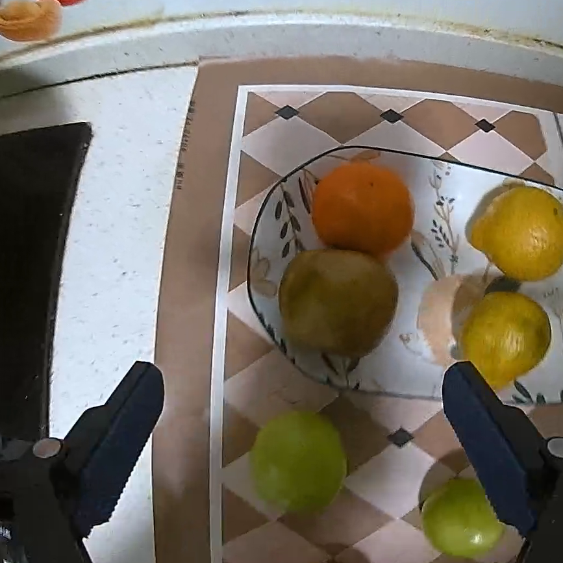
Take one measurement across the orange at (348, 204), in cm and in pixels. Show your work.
Actual size ≈ 6.1 cm
Opposite edges: (314, 197), (413, 217)
Size in pixels = √((413 − 314)² + (217 − 197)²) = 101 px
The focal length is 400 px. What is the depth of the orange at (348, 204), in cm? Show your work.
Distance from the camera = focal length × actual size / size in pixels = 400 × 6.1 / 101 = 24.2 cm
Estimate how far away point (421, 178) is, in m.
0.27
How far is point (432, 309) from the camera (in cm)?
25.5
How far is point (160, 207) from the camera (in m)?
0.28
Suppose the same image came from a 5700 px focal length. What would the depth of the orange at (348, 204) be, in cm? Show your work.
Distance from the camera = focal length × actual size / size in pixels = 5700 × 6.1 / 101 = 344.3 cm
